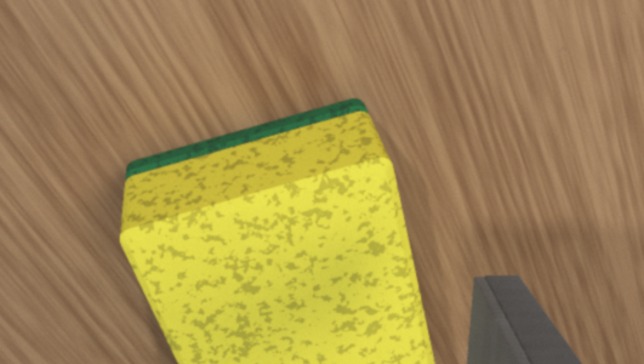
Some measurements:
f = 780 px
Quick one: depth of the spot at pixel (x=510, y=170)?
=> about 21.2 centimetres
Quick one: depth of the spot at pixel (x=444, y=228)?
=> about 21.9 centimetres
Quick one: depth of the spot at pixel (x=488, y=137)?
=> about 20.5 centimetres
